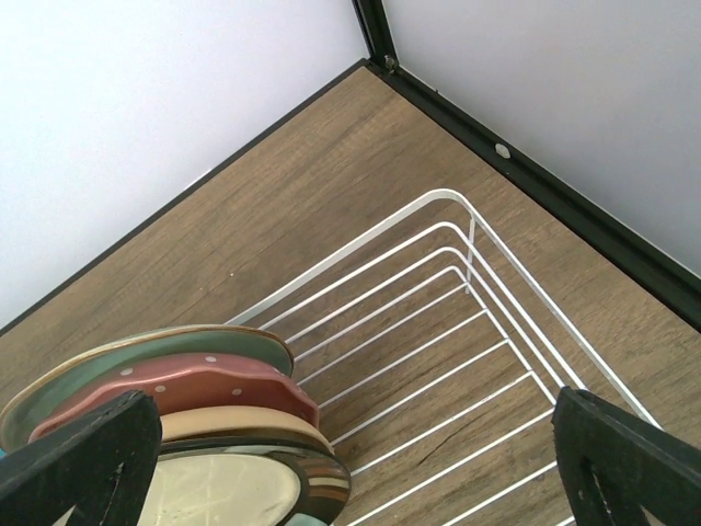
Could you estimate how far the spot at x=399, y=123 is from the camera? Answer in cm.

52.1 centimeters

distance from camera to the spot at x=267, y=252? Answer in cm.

50.0 centimeters

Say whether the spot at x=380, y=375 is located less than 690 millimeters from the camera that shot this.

Yep

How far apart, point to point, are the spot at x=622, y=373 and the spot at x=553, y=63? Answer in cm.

26.1 centimeters

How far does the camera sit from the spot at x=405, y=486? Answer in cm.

33.9 centimeters

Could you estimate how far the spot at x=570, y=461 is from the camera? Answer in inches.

3.4 inches

